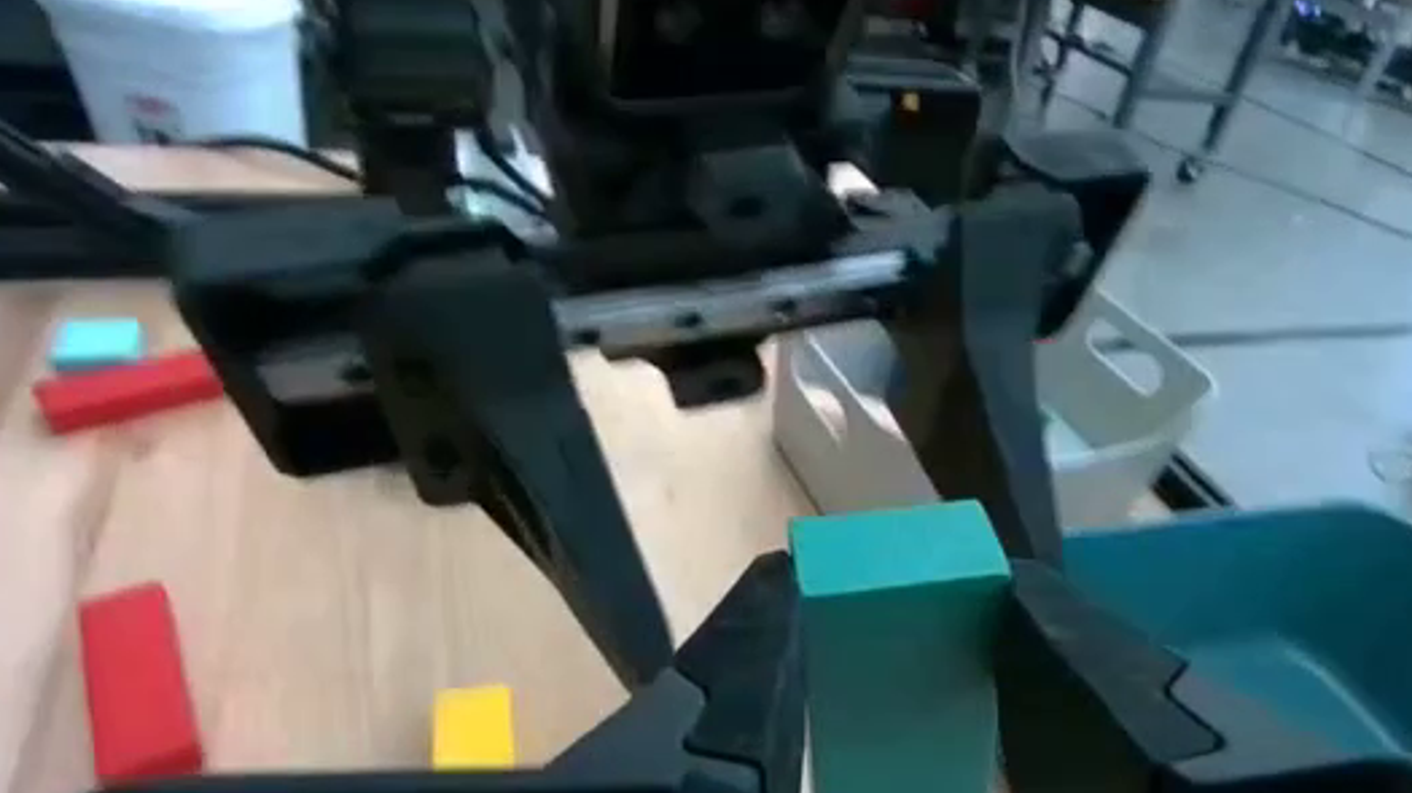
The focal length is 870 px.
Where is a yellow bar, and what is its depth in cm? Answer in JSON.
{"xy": [472, 711], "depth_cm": 28.9}
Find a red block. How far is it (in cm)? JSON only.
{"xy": [133, 657], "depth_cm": 28.2}
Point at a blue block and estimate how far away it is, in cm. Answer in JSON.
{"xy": [95, 345], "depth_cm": 40.0}
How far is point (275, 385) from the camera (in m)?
0.15
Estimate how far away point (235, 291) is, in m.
0.13
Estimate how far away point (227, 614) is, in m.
0.32
